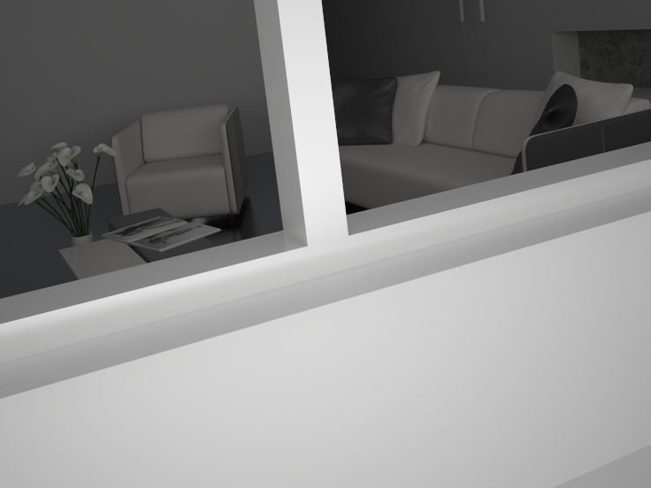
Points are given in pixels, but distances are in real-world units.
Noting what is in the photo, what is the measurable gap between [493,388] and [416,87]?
3.29 meters

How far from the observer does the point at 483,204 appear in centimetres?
151

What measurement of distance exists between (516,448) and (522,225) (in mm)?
817

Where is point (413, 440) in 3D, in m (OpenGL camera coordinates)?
(0.21, -0.47, -1.97)

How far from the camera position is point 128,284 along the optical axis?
128 cm

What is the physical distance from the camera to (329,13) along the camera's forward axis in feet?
32.7

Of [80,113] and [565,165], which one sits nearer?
[565,165]

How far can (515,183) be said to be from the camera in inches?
63.4

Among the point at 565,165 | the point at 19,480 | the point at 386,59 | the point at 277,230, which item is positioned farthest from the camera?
the point at 386,59

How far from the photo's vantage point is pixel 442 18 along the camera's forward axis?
25.4 feet

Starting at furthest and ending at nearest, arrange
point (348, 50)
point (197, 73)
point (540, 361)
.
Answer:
point (348, 50)
point (197, 73)
point (540, 361)

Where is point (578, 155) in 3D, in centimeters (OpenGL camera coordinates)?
(114, 40, -352)

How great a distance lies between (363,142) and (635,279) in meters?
3.11

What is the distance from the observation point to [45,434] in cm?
157

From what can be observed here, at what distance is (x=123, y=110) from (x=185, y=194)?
2.08m

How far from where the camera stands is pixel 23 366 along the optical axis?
1.17m

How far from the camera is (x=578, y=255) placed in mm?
2073

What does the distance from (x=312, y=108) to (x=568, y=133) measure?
2439 mm

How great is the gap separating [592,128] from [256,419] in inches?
94.7

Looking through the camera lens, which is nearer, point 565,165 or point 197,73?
point 565,165

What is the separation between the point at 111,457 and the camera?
164 centimetres

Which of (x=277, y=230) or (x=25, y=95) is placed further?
(x=25, y=95)

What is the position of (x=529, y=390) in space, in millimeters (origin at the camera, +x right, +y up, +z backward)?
(524, -371, -2097)
